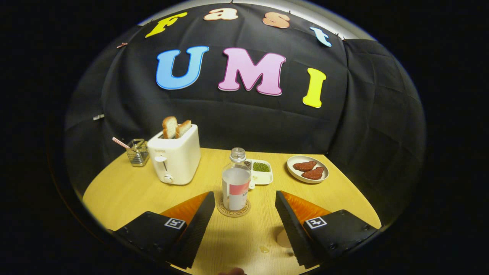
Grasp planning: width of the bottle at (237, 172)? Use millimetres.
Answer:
Somewhere near 52 millimetres.
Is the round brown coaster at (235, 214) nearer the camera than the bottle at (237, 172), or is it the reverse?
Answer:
Looks like the bottle.
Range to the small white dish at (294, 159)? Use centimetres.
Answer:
About 54.0 centimetres from the camera.
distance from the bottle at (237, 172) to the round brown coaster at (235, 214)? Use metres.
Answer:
It comes to 0.150 metres.
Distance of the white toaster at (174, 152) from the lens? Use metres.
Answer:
Depth: 0.280 metres.
